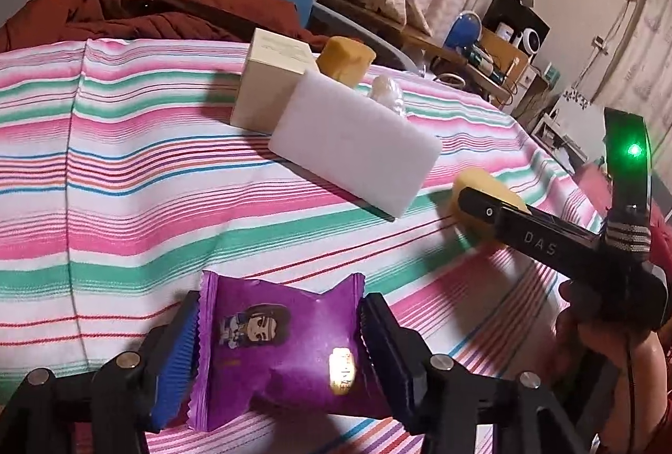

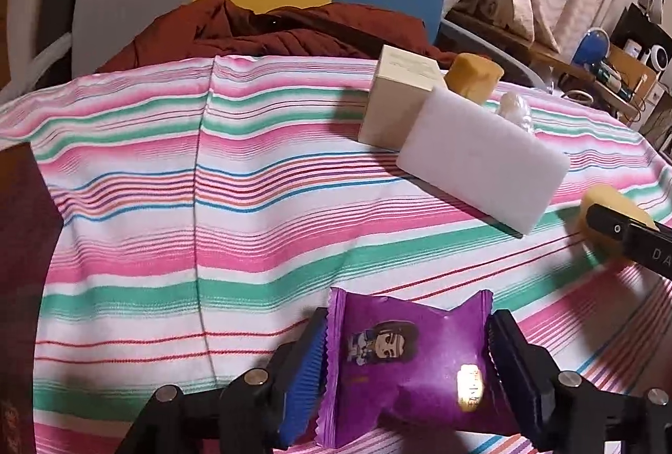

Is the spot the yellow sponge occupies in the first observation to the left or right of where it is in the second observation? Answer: left
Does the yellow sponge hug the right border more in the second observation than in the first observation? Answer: yes
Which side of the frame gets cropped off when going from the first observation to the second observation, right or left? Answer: right
